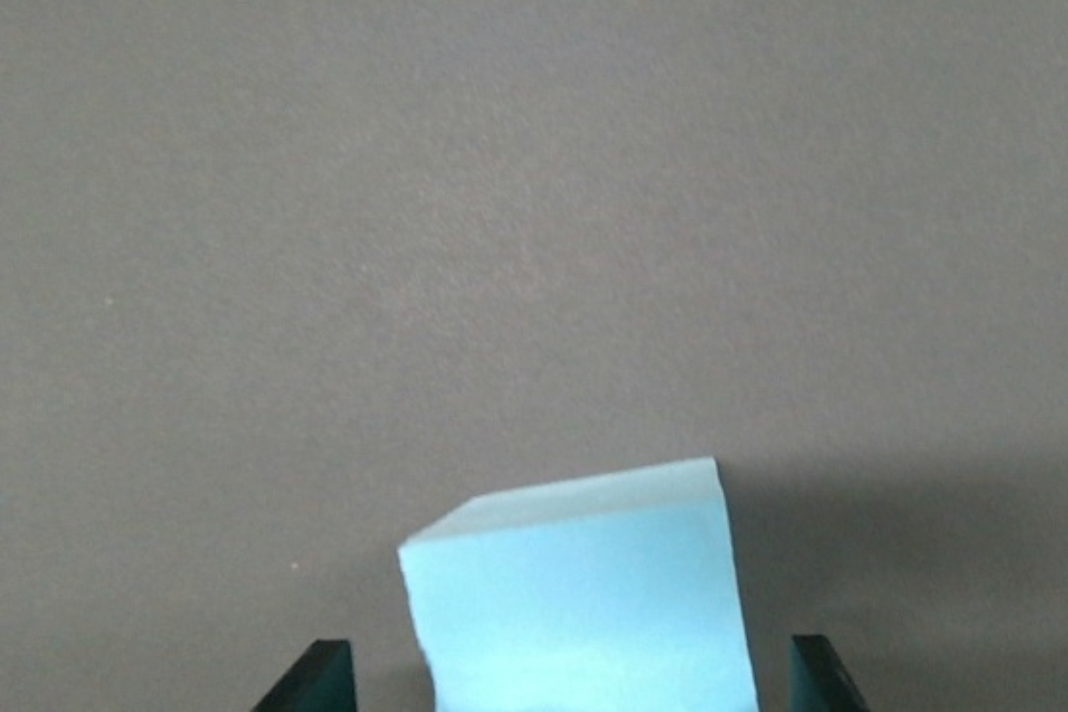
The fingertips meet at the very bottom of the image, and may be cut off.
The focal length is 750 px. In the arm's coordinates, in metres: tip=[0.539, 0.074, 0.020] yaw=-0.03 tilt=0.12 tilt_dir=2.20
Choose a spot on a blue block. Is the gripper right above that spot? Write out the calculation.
Blue block: pixel (580, 626)
Spot straight below the gripper: (575, 686)
Gap right in the picture ≈ 0.006 m
Gap up in the picture ≈ 0.024 m
Picture right, in the arm's axes = (cos(yaw), sin(yaw)) = (cos(-0.03), sin(-0.03)) = (1.000, -0.030)
Picture up, in the arm's axes = (-sin(yaw), cos(yaw)) = (0.030, 1.000)
Move = gap right × picture right + gap up × picture up = 0.006 × (1.000, -0.030) + 0.024 × (0.030, 1.000) = (0.007, 0.024) m
Target = tip + move = (0.539, 0.074) + (0.007, 0.024) = (0.546, 0.098) m
Length of the move = √(0.007² + 0.024²) = 0.025 m
Lined up (within 0.02 m)? 0.025 ≥ 0.02, so no
